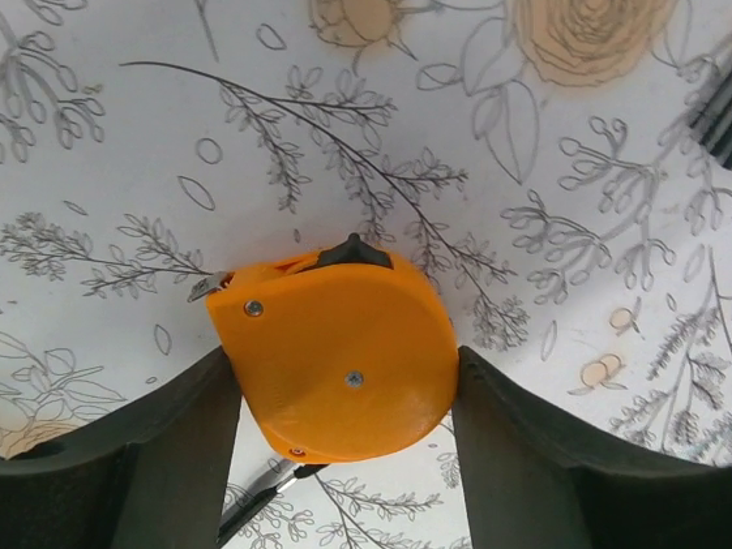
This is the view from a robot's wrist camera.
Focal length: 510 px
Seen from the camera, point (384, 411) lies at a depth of 13.2cm.
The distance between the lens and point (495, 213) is 13.8cm.
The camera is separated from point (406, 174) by 13.2cm.
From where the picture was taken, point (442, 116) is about 12.7cm away.
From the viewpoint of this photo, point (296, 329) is 12.3cm away.
